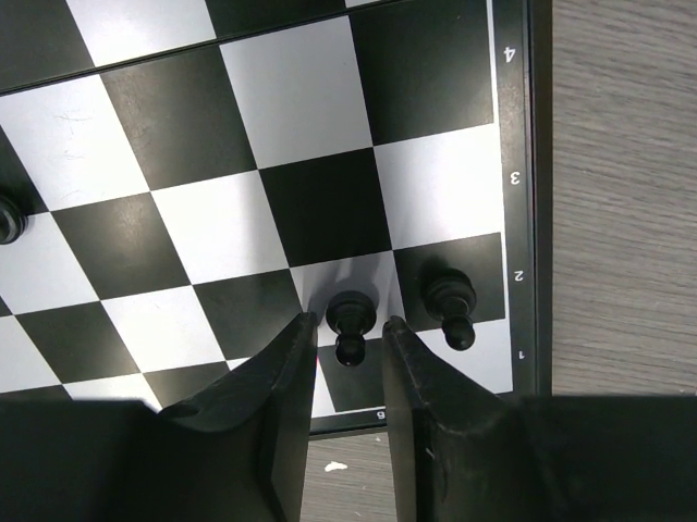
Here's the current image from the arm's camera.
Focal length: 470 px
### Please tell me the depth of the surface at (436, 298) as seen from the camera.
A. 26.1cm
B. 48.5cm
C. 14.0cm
C

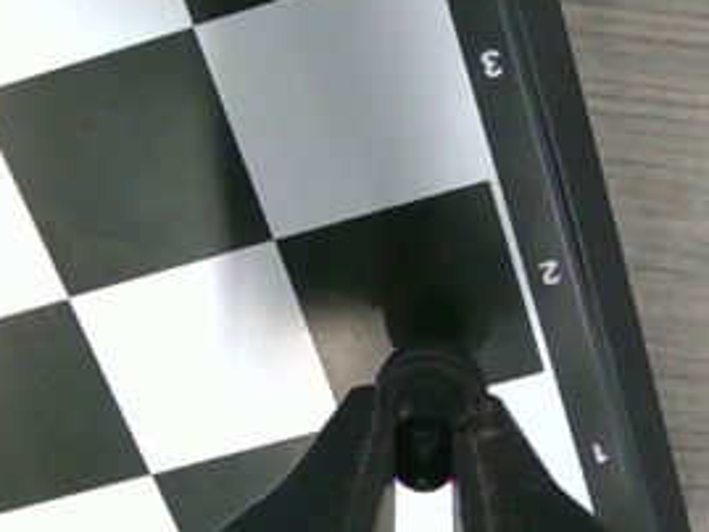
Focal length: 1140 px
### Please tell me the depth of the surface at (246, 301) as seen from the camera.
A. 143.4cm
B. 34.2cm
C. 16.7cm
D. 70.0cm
C

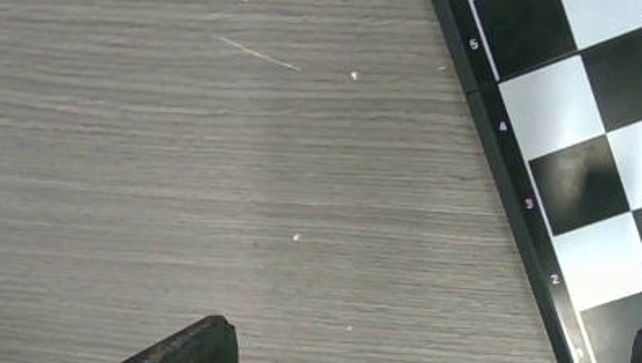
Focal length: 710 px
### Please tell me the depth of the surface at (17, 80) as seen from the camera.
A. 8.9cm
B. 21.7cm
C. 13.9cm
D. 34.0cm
D

